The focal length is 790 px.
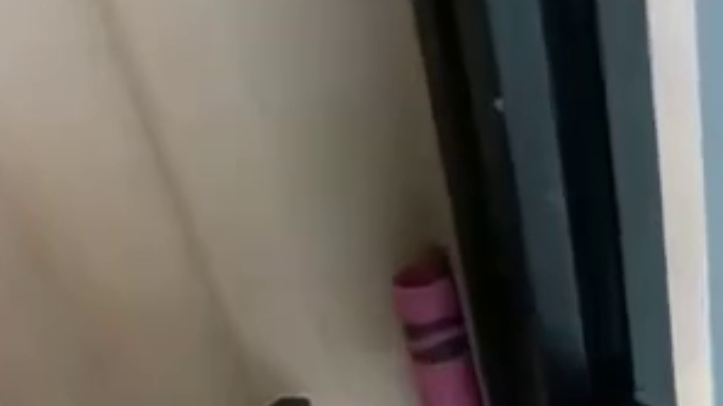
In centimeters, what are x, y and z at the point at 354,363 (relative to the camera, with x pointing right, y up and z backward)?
(-0.1, -2.3, -11.1)

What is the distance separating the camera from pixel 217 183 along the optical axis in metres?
0.10

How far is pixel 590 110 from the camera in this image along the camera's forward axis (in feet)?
0.28

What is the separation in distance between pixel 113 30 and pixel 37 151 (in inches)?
0.64

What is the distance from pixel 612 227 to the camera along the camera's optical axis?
9.1 cm

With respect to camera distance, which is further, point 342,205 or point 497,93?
point 342,205

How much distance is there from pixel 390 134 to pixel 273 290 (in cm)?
2.6

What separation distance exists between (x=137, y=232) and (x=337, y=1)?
0.121ft

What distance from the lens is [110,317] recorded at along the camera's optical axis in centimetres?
9.9

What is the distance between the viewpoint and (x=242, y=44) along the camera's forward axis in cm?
9.6

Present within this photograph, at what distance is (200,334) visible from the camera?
4.05 inches

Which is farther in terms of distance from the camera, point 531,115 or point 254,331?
point 254,331

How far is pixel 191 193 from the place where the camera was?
98 millimetres

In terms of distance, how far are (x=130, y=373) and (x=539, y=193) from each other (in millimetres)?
56

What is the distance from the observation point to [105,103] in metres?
0.09

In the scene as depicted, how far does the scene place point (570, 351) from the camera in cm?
9.3

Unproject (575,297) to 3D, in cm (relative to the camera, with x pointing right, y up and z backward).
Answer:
(2.5, -1.1, -9.1)

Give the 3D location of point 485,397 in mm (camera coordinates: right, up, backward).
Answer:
(17, -27, -106)

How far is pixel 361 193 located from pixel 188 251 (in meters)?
0.02

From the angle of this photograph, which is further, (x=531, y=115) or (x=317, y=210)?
(x=317, y=210)

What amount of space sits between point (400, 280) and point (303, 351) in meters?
0.02
